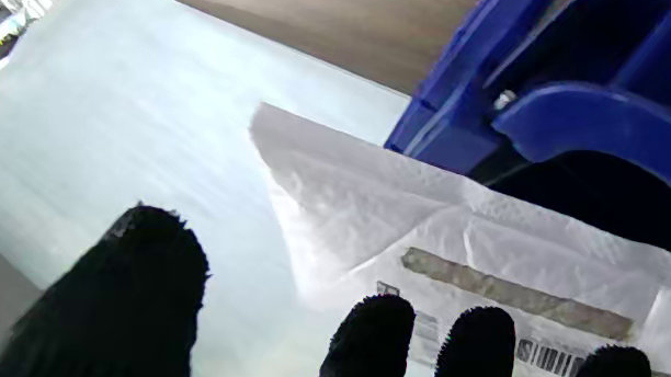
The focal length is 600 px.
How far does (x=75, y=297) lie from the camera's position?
7.3 centimetres

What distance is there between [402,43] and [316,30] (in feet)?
0.37

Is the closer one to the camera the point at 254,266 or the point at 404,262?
the point at 404,262

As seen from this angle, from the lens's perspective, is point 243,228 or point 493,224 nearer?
point 493,224

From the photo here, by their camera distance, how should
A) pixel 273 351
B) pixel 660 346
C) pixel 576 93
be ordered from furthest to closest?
pixel 273 351, pixel 660 346, pixel 576 93

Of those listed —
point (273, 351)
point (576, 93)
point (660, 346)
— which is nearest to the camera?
point (576, 93)

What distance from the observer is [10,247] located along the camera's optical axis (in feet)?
2.08

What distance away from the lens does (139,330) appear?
0.07 m

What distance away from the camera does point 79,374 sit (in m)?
0.07

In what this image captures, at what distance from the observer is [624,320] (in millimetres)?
123

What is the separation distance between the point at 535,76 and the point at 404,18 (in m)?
0.29

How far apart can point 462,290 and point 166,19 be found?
639 mm

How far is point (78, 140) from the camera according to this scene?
0.68m

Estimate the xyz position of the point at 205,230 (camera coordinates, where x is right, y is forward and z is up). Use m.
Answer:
(-0.113, 0.556, -0.039)

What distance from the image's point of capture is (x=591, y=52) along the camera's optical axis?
10.4 cm

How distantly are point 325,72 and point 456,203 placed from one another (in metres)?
0.44

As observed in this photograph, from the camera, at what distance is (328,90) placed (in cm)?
55.0

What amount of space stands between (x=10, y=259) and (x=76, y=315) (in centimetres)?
62.4

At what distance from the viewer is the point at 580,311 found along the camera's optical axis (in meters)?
0.13

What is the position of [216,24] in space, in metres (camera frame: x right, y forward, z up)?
(-0.118, 0.656, 0.166)

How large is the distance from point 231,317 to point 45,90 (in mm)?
403

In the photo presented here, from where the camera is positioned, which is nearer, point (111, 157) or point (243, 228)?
point (243, 228)

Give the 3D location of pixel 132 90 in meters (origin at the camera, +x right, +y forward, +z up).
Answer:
(-0.211, 0.684, 0.102)
